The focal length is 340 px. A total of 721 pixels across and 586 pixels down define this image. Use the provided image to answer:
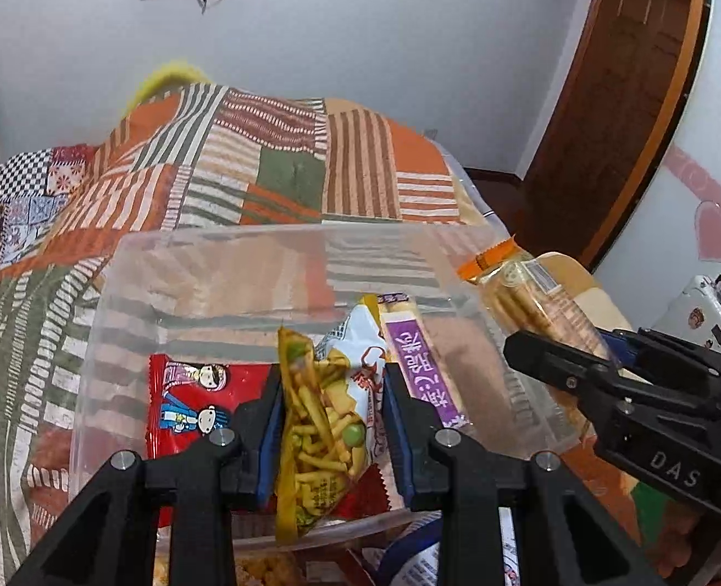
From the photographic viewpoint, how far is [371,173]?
54.1 cm

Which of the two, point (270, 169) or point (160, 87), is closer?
point (270, 169)

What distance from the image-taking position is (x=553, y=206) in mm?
1853

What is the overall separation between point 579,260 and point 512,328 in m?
1.33

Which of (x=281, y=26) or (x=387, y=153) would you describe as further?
(x=281, y=26)

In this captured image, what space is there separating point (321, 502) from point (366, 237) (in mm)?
148

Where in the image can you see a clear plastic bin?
[205,263]

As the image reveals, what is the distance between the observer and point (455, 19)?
46.28 inches

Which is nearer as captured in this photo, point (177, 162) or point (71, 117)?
point (177, 162)

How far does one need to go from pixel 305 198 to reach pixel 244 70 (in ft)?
3.45

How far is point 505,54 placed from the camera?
1386mm

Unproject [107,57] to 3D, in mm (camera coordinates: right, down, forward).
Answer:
(-941, -899, 766)

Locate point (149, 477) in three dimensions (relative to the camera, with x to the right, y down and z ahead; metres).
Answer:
(-0.050, 0.045, 0.061)

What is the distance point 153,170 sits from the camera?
35.1 cm

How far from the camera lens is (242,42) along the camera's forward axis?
3.245 ft

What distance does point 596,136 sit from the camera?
1.44m

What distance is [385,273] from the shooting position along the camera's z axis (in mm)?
232

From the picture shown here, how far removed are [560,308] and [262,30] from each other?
1.41 meters

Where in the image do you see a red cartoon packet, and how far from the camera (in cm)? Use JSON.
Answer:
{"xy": [194, 394], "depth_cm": 14.0}

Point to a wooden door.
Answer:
(612, 98)

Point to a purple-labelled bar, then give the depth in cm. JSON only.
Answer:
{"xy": [420, 367], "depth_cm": 19.4}
